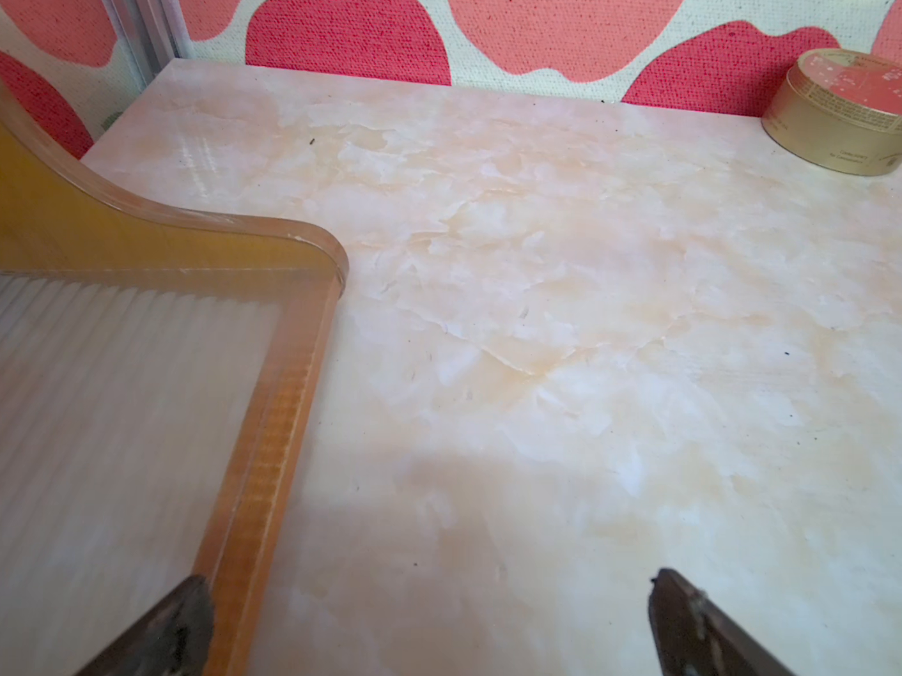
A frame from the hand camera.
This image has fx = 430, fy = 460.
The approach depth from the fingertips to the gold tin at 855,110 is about 25.5 cm.
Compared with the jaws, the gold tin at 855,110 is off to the right.
